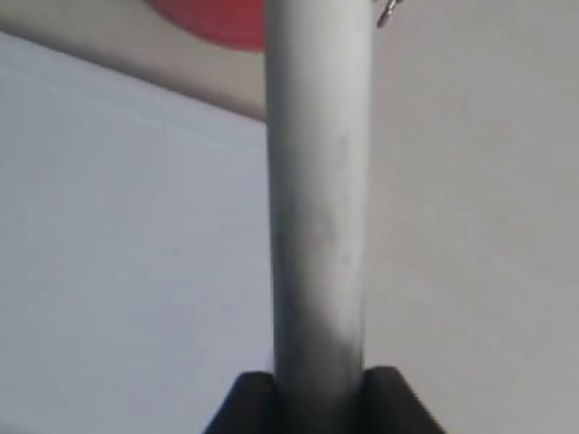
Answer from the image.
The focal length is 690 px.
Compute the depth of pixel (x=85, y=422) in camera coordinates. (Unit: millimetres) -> 345
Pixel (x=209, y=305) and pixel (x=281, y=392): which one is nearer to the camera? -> pixel (x=281, y=392)
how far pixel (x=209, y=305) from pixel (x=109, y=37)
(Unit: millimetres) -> 140
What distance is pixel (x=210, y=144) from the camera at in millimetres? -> 341
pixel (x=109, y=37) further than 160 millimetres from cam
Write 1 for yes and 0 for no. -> 1
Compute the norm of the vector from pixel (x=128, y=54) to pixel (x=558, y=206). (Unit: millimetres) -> 222
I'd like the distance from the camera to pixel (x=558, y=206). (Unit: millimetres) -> 334
